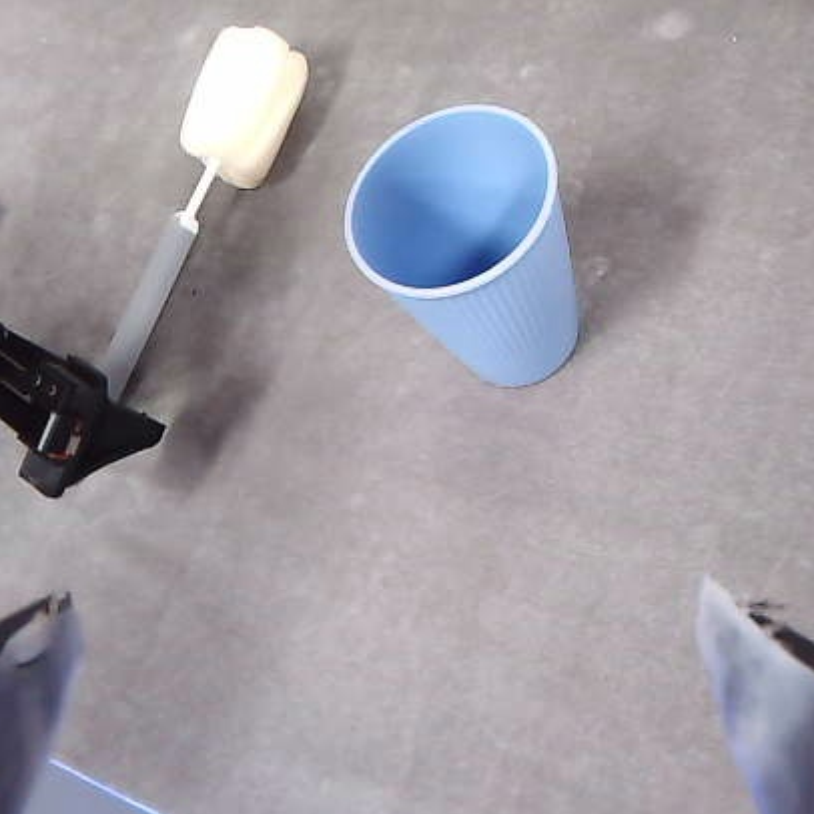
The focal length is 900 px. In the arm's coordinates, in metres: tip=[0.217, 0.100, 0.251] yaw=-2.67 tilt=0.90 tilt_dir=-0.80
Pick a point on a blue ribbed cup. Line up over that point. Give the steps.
Blue ribbed cup: pixel (452, 223)
Going straight down, the gripper lands at: (615, 799)
Error right in the image: about -0.039 m
Error up in the image: about 0.230 m
Image right, in the arm's axes = (cos(yaw), sin(yaw)) = (cos(-2.67), sin(-2.67)) = (-0.891, -0.454)
Image up, in the arm's axes = (-sin(yaw), cos(yaw)) = (0.454, -0.891)
Move = error right * image right + error up * image up = -0.039 * (-0.891, -0.454) + 0.230 * (0.454, -0.891) = (0.139, -0.187) m
New position = tip + move = (0.217, 0.100) + (0.139, -0.187) = (0.356, -0.087) m
Distance to move = sqrt(0.139^2 + (-0.187)^2) = 0.233 m
Lined up already (within 0.02 m)? 0.233 >= 0.02, so no
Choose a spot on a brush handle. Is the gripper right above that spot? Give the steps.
Brush handle: pixel (149, 299)
Going straight down, the gripper lands at: (615, 799)
Error right in the image: about -0.226 m
Error up in the image: about 0.261 m
Image right, in the arm's axes = (cos(yaw), sin(yaw)) = (cos(-2.67), sin(-2.67)) = (-0.891, -0.454)
Image up, in the arm's axes = (-sin(yaw), cos(yaw)) = (0.454, -0.891)
Move = error right * image right + error up * image up = -0.226 * (-0.891, -0.454) + 0.261 * (0.454, -0.891) = (0.320, -0.130) m
New position = tip + move = (0.217, 0.100) + (0.320, -0.130) = (0.537, -0.030) m
Distance to move = sqrt(0.320^2 + (-0.130)^2) = 0.345 m
Lined up (within 0.02 m)? 0.345 >= 0.02, so no
